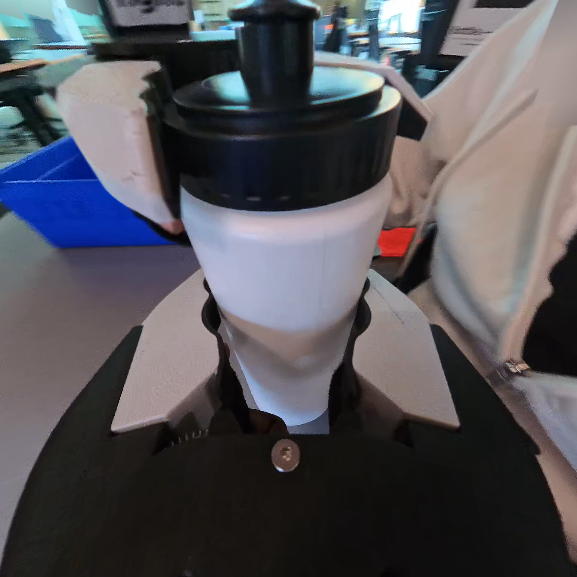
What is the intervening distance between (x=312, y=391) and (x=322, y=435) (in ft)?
0.253

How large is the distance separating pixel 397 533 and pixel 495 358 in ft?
0.637

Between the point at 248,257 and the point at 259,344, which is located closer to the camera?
the point at 248,257

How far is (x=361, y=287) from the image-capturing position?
0.307 feet

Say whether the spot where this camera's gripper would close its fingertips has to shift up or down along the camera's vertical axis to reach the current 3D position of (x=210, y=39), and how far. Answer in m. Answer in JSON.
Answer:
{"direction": "up", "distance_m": 0.103}

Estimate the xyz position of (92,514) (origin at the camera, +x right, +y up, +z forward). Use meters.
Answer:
(-0.036, -0.041, 0.045)

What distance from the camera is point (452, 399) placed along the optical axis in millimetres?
64

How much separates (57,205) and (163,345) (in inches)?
13.88

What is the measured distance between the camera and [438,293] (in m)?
0.245

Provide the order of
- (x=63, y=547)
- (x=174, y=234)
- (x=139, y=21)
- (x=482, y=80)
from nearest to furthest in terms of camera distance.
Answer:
1. (x=63, y=547)
2. (x=174, y=234)
3. (x=139, y=21)
4. (x=482, y=80)

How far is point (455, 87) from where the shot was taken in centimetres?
23.8

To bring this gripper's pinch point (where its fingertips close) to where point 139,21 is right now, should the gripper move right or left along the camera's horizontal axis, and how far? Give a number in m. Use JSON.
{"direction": "left", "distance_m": 0.076}

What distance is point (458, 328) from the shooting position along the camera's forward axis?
226 mm

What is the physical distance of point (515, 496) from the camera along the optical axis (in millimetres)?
47

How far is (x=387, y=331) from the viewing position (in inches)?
3.33

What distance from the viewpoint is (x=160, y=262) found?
33.3cm

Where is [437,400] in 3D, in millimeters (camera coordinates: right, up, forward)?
(39, -29, 63)

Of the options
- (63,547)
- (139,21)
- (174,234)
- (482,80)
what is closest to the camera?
(63,547)

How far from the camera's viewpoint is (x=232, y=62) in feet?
0.365

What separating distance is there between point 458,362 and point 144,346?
0.099 metres

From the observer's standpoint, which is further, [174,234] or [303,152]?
[174,234]

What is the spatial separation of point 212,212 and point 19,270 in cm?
43.0

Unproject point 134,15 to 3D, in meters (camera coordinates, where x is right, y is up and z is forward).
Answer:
(-0.078, 0.138, 0.123)

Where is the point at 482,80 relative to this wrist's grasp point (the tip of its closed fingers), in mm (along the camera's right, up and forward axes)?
(177, 179, 77)

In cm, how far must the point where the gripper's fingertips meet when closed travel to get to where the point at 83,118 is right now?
10.4

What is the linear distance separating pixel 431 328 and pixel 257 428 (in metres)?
0.108

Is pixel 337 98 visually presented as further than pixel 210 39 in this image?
No
